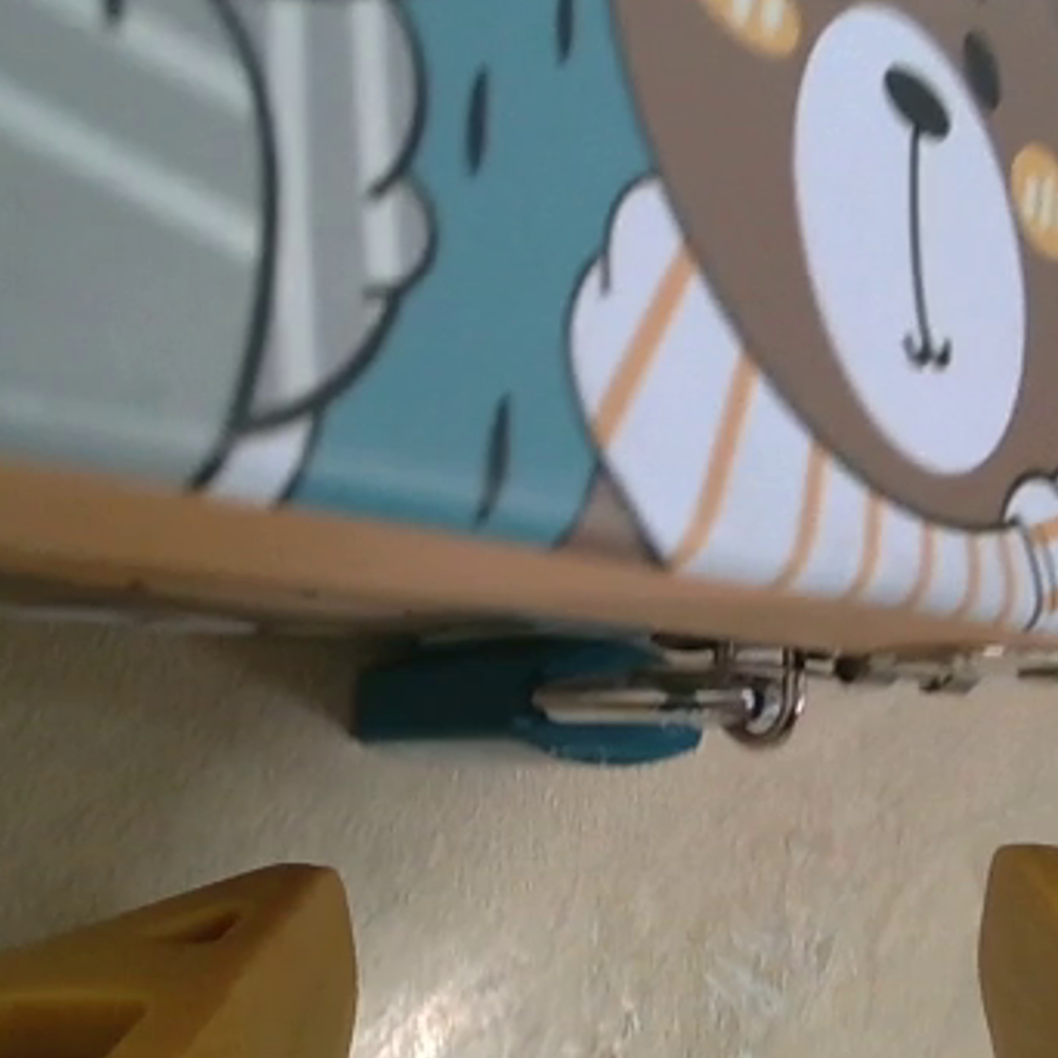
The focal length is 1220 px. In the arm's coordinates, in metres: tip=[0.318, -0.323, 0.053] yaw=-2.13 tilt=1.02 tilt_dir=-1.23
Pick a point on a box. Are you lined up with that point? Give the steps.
Box: pixel (907, 196)
Spot straight below the gripper: (388, 897)
Offset right in the image: about -0.016 m, after correcting for the viewing angle (in raw pixels, the point is right of the landing spot)
Offset up in the image: about 0.042 m
Image right, in the arm's axes = (cos(yaw), sin(yaw)) = (cos(-2.13), sin(-2.13)) = (-0.531, -0.848)
Image up, in the arm's axes = (-sin(yaw), cos(yaw)) = (0.848, -0.531)
Move = offset right * image right + offset up * image up = -0.016 * (-0.531, -0.848) + 0.042 * (0.848, -0.531) = (0.044, -0.009) m
Goal = tip + move = (0.318, -0.323) + (0.044, -0.009) = (0.362, -0.332) m
Length of the move = sqrt(0.044^2 + (-0.009)^2) = 0.045 m
Lined up (within 0.02 m)? 0.045 >= 0.02, so no
